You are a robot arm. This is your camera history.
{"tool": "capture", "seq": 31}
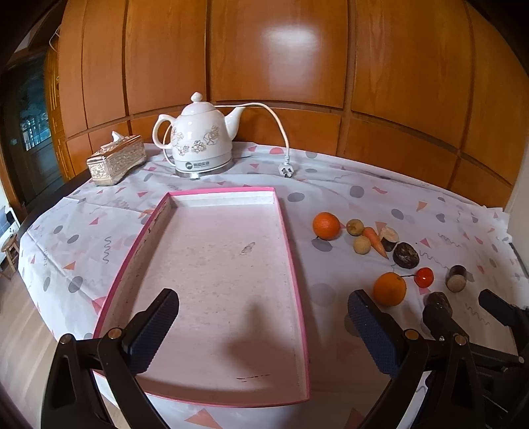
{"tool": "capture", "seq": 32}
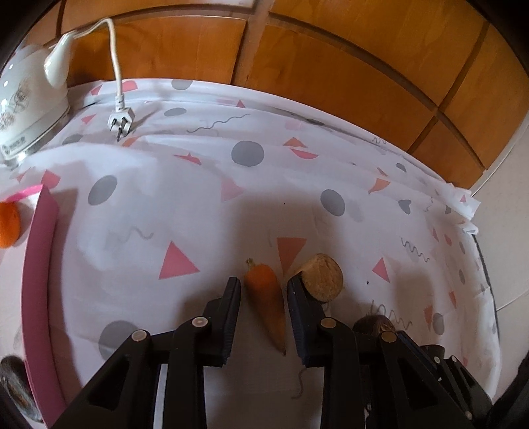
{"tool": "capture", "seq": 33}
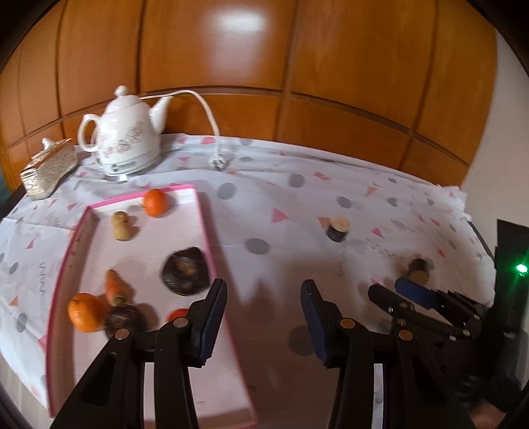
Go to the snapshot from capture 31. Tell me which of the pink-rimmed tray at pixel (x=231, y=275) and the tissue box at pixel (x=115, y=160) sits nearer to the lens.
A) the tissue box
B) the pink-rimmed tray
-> B) the pink-rimmed tray
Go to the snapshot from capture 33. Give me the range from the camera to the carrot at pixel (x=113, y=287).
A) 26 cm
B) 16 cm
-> B) 16 cm
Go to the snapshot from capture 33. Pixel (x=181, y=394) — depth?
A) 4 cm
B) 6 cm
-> A) 4 cm
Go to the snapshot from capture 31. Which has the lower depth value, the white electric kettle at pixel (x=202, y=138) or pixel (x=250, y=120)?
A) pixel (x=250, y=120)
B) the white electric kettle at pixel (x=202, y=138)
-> B) the white electric kettle at pixel (x=202, y=138)
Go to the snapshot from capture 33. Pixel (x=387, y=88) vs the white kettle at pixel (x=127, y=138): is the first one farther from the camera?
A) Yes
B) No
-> A) Yes
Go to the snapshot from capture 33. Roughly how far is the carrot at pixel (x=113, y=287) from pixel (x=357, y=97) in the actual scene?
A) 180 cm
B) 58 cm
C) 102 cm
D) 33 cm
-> B) 58 cm
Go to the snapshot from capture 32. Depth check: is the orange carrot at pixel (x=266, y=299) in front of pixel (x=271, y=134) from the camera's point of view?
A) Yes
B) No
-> A) Yes
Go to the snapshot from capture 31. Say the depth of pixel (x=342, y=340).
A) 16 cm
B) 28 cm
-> A) 16 cm
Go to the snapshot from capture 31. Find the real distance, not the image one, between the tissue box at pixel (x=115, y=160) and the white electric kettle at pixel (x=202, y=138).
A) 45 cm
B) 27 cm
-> B) 27 cm
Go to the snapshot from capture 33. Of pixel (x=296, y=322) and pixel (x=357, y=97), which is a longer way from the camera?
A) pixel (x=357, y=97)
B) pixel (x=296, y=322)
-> A) pixel (x=357, y=97)
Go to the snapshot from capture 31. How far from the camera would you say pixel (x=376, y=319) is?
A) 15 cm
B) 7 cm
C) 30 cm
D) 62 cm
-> B) 7 cm
